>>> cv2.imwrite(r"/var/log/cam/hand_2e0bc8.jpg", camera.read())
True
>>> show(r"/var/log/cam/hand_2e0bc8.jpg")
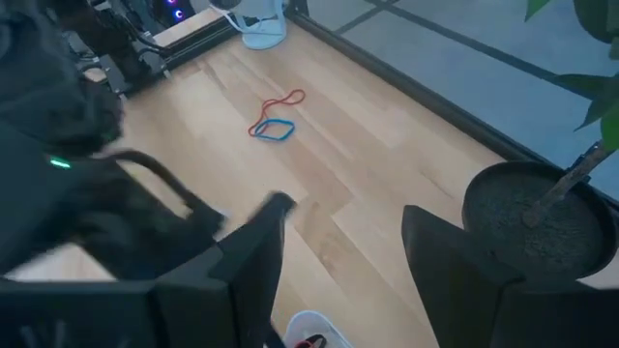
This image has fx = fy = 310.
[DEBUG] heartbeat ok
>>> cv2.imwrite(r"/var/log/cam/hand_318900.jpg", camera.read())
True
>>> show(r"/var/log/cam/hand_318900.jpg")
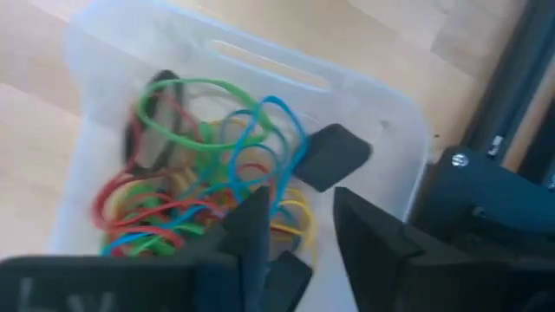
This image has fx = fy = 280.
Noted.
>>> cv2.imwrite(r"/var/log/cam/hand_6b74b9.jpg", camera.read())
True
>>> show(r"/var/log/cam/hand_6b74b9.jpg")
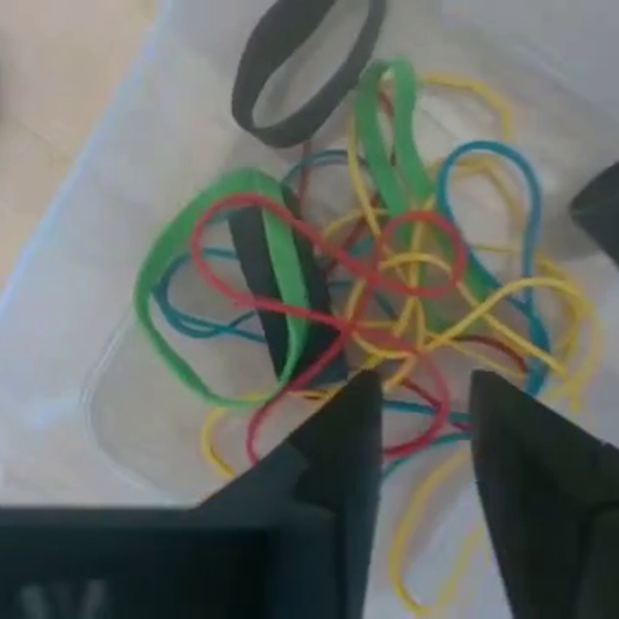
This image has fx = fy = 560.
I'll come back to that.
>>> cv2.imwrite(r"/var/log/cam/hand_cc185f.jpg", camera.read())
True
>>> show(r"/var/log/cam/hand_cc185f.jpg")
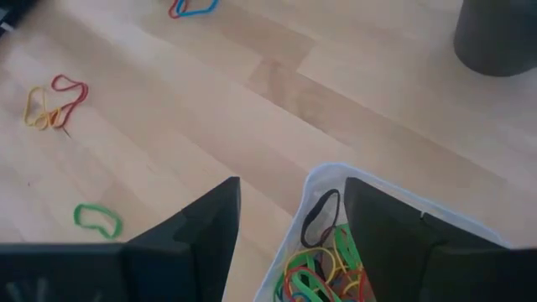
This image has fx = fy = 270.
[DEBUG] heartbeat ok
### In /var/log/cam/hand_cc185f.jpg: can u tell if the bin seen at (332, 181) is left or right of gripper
From what I can see, right.

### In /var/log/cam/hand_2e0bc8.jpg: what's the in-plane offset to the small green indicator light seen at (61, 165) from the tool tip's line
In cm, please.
Slide 12.7cm left and 0.7cm up.

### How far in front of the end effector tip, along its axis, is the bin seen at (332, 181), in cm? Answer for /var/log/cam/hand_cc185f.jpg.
Close to 14.9cm.

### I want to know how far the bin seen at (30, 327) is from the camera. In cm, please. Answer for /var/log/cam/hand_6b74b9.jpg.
Estimated at 17.2cm.

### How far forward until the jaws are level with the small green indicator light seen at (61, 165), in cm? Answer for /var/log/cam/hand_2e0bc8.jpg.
Something like 4.1cm.

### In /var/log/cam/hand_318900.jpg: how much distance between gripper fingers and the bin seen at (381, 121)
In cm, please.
Estimated at 10.7cm.

